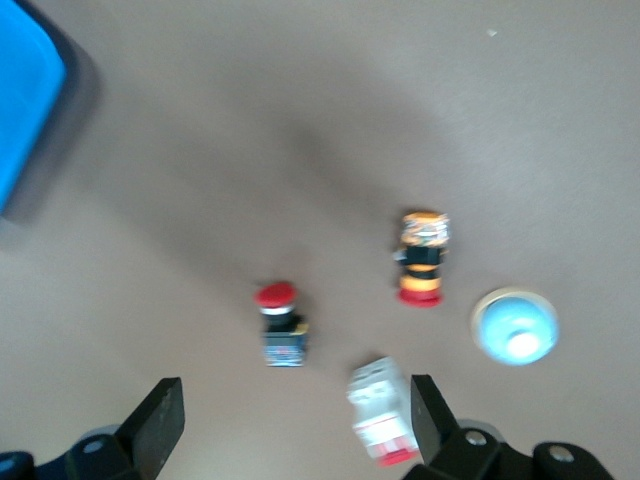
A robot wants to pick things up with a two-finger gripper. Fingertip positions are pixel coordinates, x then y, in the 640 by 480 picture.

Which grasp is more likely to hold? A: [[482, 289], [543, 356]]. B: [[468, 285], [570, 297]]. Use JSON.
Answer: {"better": "A", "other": "slips"}

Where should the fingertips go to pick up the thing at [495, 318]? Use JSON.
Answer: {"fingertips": [[466, 338], [558, 307]]}

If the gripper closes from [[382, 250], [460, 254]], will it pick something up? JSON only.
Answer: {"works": true}

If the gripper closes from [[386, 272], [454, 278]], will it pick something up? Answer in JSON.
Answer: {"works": true}

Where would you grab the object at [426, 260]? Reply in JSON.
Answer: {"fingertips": [[386, 252], [456, 257]]}

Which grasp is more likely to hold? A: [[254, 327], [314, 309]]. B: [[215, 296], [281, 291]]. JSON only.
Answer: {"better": "A", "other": "finger_hits_object"}

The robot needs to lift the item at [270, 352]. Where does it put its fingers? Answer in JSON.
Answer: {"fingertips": [[259, 321], [316, 320]]}

